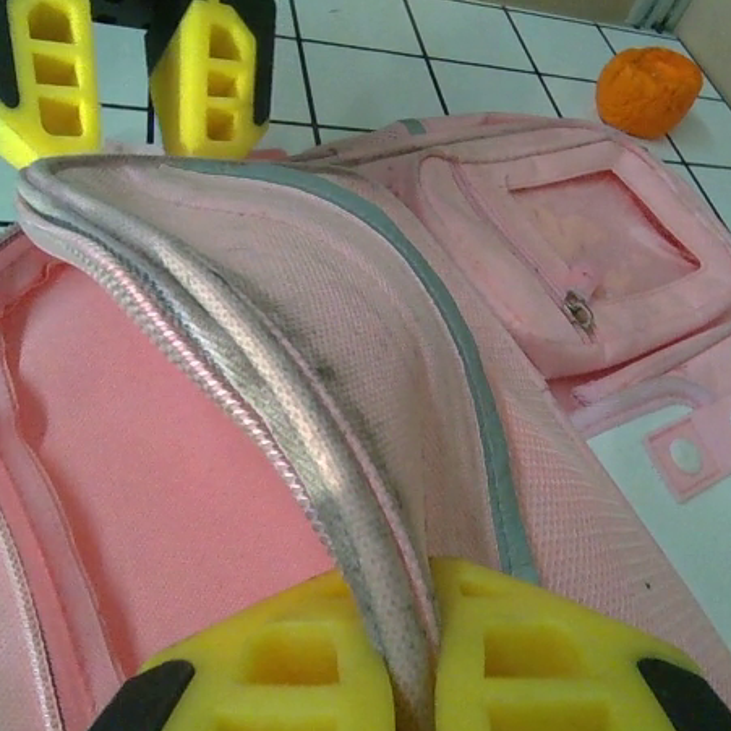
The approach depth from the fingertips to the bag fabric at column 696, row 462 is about 5 in.
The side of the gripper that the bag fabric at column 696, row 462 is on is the right.
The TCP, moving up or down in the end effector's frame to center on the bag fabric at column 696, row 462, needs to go 3 in down.
